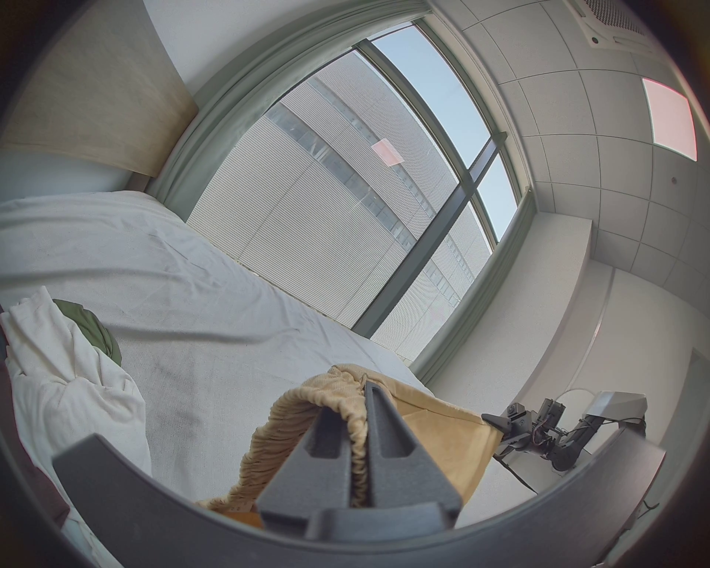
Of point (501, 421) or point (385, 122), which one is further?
point (385, 122)

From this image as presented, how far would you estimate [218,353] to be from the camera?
0.319 m

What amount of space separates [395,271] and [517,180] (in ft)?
6.961

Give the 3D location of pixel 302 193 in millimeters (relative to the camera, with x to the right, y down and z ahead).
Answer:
(-306, -535, 1046)

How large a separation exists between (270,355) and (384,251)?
1146mm

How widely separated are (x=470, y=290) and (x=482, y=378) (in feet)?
2.874

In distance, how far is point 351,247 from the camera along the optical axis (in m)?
1.291

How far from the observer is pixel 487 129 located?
145.4 cm

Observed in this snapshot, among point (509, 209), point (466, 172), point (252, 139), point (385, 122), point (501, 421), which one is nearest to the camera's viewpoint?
point (501, 421)

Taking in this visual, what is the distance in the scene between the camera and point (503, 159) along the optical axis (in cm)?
158.8

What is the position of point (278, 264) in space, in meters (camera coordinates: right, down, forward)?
(-0.463, -0.122, 1.115)

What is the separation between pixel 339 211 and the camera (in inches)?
46.25

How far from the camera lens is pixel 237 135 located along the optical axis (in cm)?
66.3

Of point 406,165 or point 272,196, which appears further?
point 406,165

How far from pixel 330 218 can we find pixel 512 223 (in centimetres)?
202.7

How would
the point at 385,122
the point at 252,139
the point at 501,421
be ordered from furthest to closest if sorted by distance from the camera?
the point at 385,122
the point at 252,139
the point at 501,421

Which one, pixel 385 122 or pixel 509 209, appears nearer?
pixel 385 122

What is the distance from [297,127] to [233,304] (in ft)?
3.428

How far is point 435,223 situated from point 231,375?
1.626m

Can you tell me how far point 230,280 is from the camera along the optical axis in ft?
2.114

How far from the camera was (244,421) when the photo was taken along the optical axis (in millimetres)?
238

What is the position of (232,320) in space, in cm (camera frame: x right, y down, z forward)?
(-32.2, 9.4, 44.7)

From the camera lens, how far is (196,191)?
68.8cm
